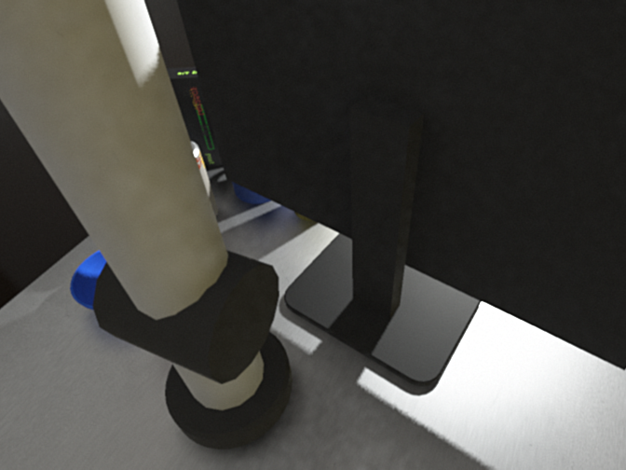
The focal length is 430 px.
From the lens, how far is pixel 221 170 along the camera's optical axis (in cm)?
77.2

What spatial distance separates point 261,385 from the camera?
17.80 inches

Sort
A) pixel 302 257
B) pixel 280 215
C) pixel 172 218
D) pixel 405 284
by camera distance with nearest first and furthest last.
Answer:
1. pixel 172 218
2. pixel 405 284
3. pixel 302 257
4. pixel 280 215

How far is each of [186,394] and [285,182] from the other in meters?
0.26

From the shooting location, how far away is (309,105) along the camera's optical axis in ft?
1.38

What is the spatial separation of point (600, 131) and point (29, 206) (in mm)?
985

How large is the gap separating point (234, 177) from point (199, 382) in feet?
0.95

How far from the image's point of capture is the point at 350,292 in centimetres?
55.5

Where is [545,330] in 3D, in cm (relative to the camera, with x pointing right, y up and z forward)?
(22.8, -9.4, 40.7)

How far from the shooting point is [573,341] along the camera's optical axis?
1.288 feet

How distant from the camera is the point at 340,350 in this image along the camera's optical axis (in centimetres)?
51.1

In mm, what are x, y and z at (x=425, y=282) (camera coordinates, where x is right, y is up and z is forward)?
(148, -62, 557)

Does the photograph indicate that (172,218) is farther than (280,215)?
No

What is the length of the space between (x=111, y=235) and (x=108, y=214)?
17mm

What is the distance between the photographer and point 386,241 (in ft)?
1.42

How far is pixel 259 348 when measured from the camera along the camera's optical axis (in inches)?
15.18

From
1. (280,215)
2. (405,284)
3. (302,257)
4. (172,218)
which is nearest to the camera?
(172,218)

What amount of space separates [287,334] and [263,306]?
175 millimetres

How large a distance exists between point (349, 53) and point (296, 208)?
0.759 feet

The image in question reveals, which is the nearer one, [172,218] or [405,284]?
[172,218]

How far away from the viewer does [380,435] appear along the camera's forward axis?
0.44 meters

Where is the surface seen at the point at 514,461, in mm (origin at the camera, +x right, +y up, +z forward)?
(199, -223, 411)
